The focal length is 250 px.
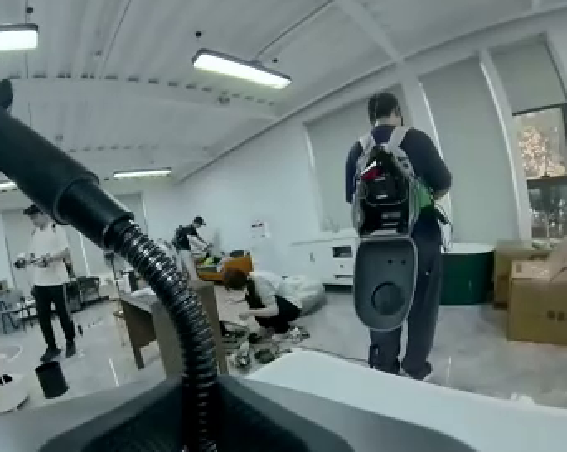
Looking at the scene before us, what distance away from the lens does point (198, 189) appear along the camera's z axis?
534.7 centimetres

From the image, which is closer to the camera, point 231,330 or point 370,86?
point 231,330

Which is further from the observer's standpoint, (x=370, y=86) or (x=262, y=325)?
(x=370, y=86)

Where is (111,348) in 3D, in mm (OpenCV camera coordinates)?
(-1810, 1343, 2093)

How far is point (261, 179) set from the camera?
4470 millimetres

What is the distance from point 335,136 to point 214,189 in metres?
2.676

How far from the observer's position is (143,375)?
1615 millimetres

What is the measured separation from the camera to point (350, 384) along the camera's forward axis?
0.723 m

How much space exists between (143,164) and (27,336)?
3545 millimetres

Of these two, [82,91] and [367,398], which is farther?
[82,91]

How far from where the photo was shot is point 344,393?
69.4cm

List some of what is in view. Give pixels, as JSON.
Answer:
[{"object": "bumpy black hose", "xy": [198, 386]}]

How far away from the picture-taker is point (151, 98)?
7.626 ft

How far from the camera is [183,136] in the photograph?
406.4cm

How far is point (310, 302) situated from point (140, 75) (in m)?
3.086

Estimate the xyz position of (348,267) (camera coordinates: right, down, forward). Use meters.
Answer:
(0.818, 0.497, 3.174)

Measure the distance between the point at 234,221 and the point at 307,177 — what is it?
1.757 m

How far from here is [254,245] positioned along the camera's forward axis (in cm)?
469.7
